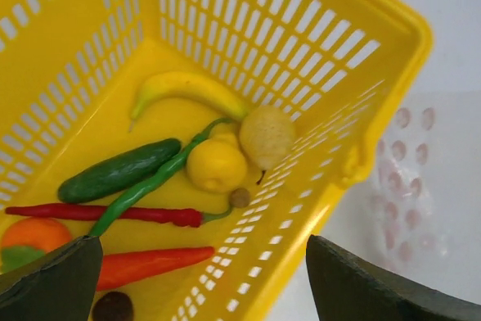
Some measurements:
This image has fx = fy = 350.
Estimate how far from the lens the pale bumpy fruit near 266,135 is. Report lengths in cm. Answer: 44
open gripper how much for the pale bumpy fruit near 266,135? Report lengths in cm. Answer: 7
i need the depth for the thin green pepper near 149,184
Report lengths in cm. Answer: 44
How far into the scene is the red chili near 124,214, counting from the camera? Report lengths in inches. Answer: 18
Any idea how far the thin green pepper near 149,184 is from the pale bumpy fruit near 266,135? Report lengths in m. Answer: 0.16
